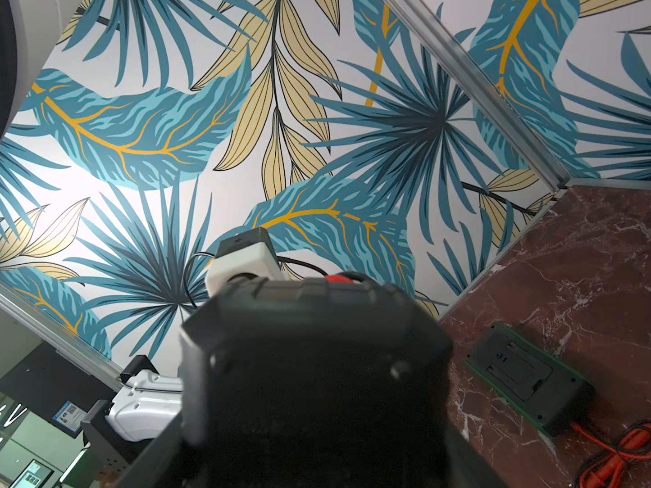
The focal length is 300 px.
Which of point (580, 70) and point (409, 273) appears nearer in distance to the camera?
point (580, 70)

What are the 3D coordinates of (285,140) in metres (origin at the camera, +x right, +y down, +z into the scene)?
(-0.087, -0.206, 0.646)

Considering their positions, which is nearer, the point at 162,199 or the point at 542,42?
the point at 542,42

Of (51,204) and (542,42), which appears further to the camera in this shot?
(51,204)

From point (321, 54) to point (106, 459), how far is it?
2.310 ft

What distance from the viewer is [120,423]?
332mm

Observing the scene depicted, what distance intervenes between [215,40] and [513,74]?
22.24 inches

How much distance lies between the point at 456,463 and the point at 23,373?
1207 millimetres

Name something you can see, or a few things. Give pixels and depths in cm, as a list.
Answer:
- green-edged meter (533, 381): 41.5 cm

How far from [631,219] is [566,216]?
0.344ft

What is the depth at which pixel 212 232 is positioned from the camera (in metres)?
0.673

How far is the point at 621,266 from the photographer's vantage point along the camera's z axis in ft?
1.524

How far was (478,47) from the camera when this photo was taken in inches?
22.89

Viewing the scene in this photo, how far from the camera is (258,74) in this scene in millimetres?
613

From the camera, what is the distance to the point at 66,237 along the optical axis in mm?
648

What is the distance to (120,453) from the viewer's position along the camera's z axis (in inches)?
13.25

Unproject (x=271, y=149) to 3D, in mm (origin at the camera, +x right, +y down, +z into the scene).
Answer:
(-117, -188, 646)

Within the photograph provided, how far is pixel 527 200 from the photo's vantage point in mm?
728
